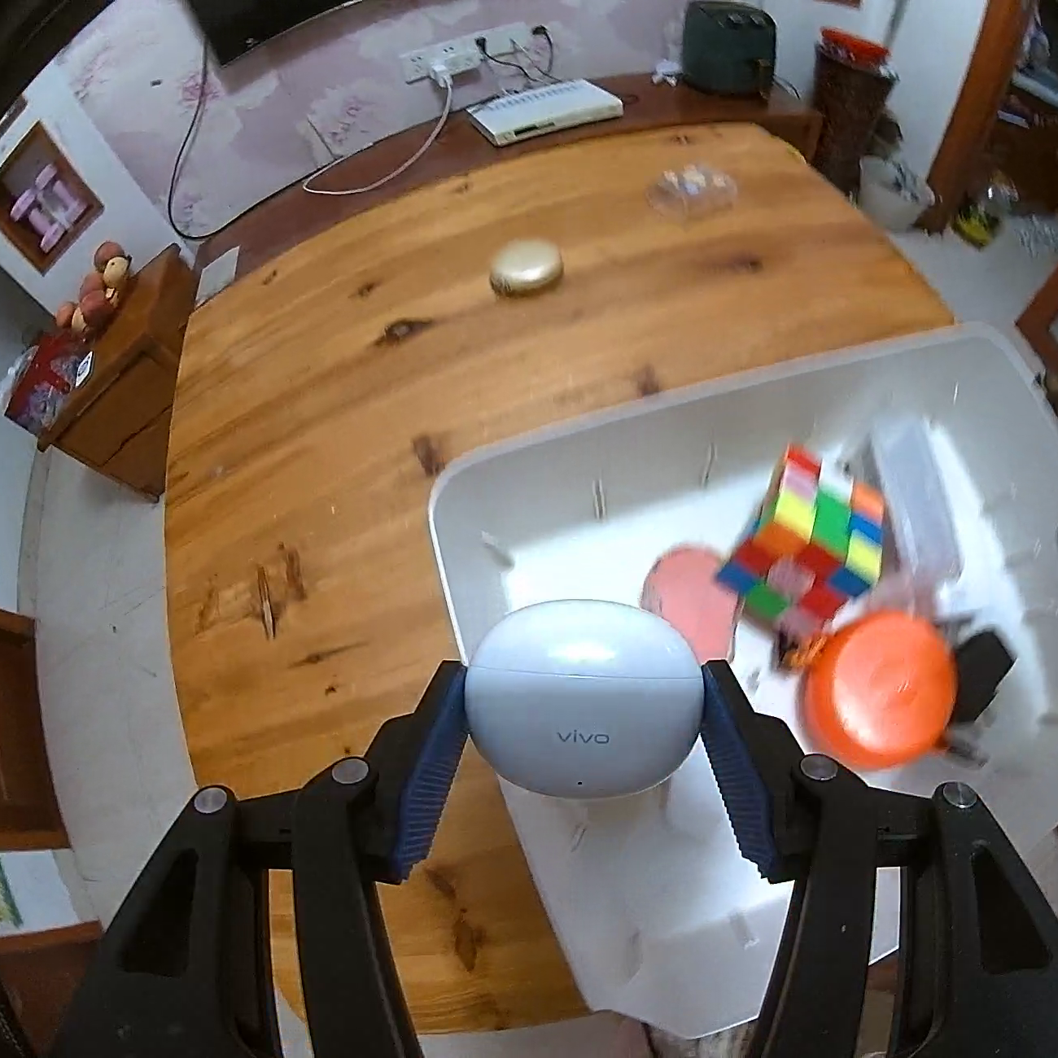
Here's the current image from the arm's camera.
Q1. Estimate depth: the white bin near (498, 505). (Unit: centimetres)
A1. 21.0 centimetres

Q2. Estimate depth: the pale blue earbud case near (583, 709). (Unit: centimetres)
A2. 9.5 centimetres

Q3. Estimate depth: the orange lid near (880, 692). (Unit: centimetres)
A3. 18.3 centimetres

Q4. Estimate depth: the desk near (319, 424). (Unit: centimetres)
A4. 29.4 centimetres

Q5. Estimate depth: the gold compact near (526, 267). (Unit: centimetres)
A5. 29.8 centimetres

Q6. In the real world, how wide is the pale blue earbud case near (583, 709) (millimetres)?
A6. 49 millimetres

